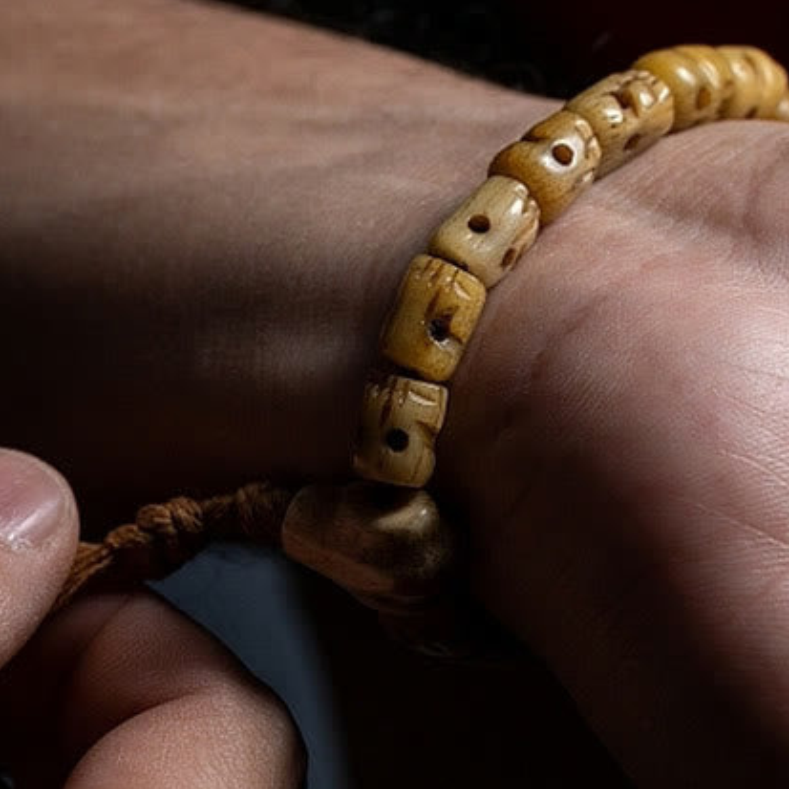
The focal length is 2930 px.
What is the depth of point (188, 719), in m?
0.271
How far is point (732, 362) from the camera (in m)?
0.275
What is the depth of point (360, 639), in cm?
34.9
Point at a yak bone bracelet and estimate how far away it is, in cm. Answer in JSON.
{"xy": [430, 344], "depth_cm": 28.0}
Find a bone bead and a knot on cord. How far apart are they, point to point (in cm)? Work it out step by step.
Bone bead: at (371, 541), depth ≈ 27.6 cm
Knot on cord: at (176, 535), depth ≈ 29.0 cm
Difference in the image plane ≈ 2.0 cm
Depth difference = 29.0 − 27.6 = 1.4 cm
Distance = √(difference in the image plane² + depth difference²) = √(2.0² + 1.4²) = 2.4 cm
